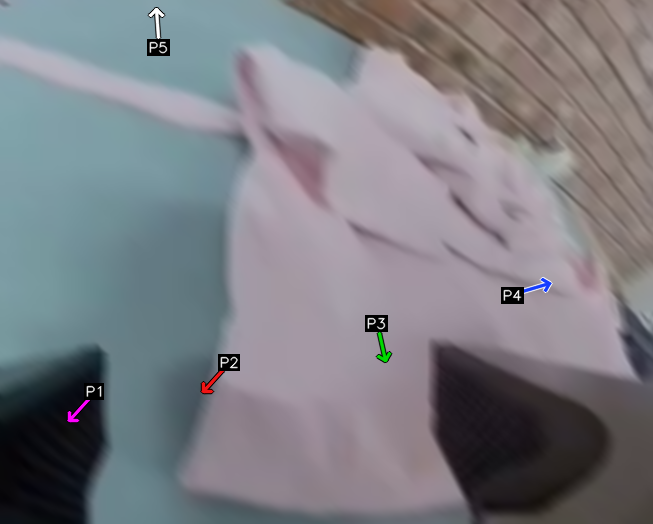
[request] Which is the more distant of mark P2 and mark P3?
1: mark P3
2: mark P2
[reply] 1
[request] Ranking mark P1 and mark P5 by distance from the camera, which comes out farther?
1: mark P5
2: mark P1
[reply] 1
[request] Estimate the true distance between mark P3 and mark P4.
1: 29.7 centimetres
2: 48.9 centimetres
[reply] 1
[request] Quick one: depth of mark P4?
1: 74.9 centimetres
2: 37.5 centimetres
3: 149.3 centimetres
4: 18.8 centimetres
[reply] 2
